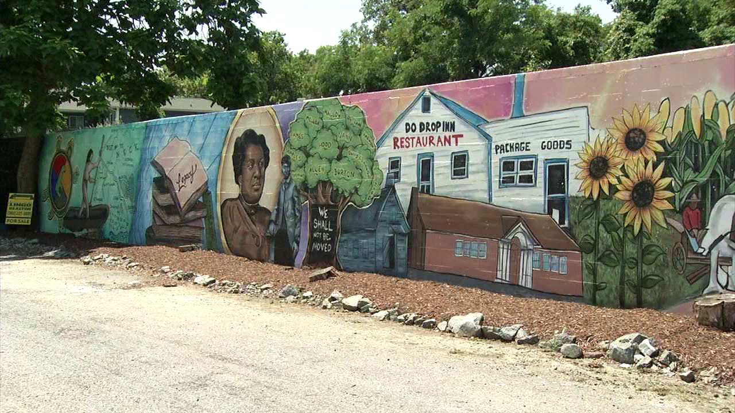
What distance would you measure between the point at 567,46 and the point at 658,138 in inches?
1005

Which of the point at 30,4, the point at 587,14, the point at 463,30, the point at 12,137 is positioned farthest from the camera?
the point at 587,14

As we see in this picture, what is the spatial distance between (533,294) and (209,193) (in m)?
7.28

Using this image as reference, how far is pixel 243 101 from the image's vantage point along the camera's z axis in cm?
1888

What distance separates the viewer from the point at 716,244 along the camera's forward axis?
247 inches

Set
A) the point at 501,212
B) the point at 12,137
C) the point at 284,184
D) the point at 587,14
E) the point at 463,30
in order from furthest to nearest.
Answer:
the point at 587,14
the point at 463,30
the point at 12,137
the point at 284,184
the point at 501,212

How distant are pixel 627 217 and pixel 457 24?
22.0 meters

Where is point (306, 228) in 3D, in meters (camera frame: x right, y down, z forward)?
(-1.00, 0.35, 10.62)

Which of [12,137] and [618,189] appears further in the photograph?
[12,137]

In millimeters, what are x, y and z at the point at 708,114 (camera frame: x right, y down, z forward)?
(3321, -898, 6328)

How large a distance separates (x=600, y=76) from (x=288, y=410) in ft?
16.1

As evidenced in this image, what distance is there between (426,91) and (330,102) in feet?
6.51

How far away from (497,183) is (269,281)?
3796 millimetres

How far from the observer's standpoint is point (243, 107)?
64.1ft

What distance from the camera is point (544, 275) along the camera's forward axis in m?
7.55

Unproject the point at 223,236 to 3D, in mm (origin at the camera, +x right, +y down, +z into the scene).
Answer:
(-2743, 562, 12336)

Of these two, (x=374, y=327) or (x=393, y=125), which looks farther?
(x=393, y=125)

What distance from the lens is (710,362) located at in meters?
5.32

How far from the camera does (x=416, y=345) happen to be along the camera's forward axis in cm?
646

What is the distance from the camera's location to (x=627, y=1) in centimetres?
2147

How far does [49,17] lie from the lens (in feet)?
50.9

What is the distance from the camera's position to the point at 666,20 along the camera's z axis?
2036cm

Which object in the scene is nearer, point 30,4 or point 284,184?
point 284,184
